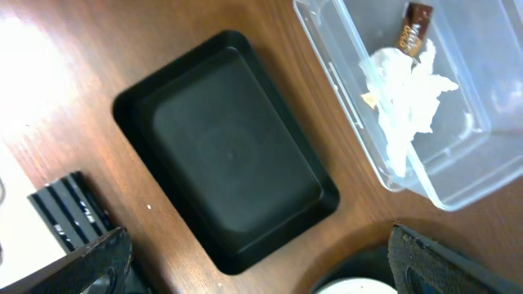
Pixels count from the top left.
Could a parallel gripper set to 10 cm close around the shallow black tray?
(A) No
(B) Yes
A

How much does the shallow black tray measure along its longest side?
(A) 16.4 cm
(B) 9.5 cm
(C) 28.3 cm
C

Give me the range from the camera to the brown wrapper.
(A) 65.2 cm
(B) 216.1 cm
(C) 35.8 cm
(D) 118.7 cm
C

